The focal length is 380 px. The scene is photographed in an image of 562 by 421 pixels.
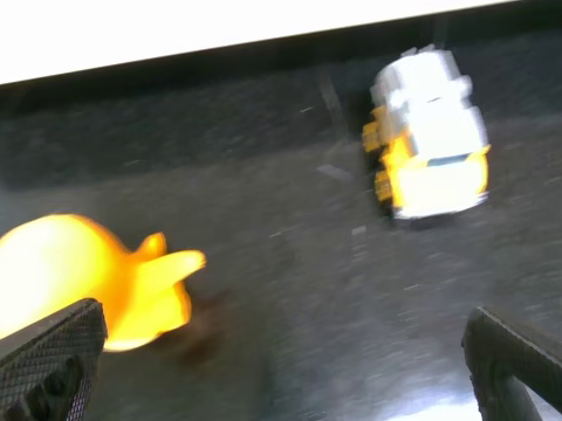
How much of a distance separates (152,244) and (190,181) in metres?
0.068

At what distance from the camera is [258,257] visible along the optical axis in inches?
11.17

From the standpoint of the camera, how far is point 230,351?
258 millimetres

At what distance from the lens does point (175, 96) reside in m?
0.358

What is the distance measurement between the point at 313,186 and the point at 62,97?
0.905 feet

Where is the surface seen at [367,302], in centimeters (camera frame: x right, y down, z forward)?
(5.9, 6.3, 26.3)

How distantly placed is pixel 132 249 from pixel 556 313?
0.300 meters

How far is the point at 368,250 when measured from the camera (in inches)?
10.96

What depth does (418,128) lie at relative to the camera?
0.791ft

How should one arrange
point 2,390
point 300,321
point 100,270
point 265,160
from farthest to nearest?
point 265,160 > point 300,321 > point 100,270 > point 2,390

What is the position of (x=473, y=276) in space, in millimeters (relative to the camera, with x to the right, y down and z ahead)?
(131, 45, 265)

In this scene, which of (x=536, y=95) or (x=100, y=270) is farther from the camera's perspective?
(x=536, y=95)

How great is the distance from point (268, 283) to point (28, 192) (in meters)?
0.237

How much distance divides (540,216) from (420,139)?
116 mm

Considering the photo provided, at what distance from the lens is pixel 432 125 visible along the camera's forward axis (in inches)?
9.46

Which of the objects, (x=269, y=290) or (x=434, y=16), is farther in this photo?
(x=434, y=16)

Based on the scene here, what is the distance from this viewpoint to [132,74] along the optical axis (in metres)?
0.377

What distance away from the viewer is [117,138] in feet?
1.133

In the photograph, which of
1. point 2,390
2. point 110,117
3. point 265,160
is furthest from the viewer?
point 110,117

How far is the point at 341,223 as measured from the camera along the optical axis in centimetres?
28.9

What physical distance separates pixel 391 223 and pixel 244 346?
138mm

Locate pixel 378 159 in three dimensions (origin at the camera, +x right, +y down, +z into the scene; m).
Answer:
(0.078, -0.041, 0.308)
